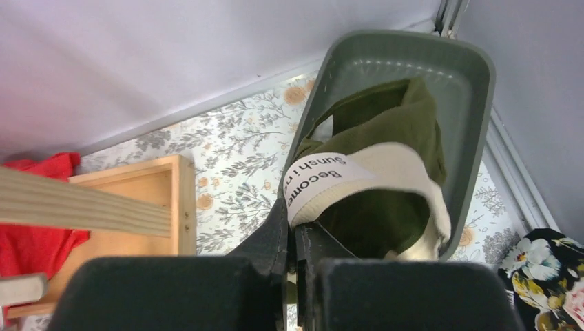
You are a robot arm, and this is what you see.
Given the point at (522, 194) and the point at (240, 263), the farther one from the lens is the point at (522, 194).
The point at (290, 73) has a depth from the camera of 578 mm.
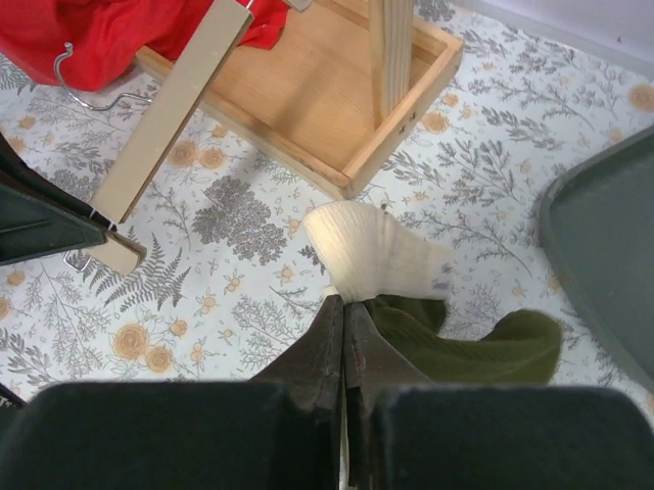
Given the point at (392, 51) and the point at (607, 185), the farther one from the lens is the point at (607, 185).
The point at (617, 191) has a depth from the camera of 487 mm.
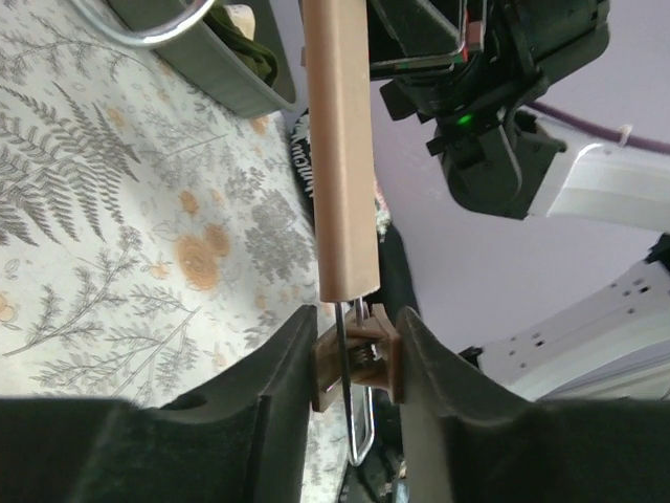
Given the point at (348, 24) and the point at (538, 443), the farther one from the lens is the point at (348, 24).
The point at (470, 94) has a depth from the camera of 272 mm.
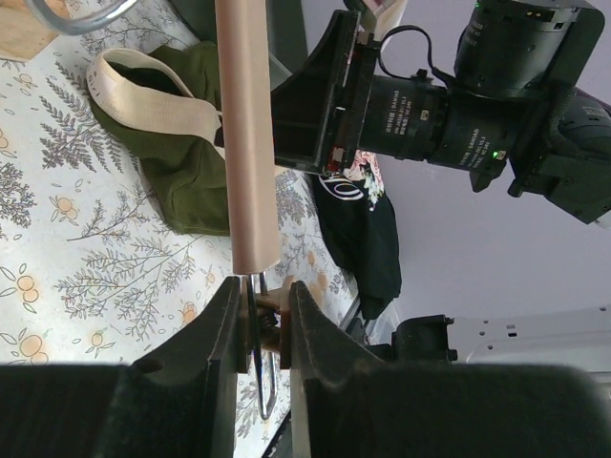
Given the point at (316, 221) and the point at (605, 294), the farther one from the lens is the point at (605, 294).
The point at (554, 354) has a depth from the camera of 428 mm.
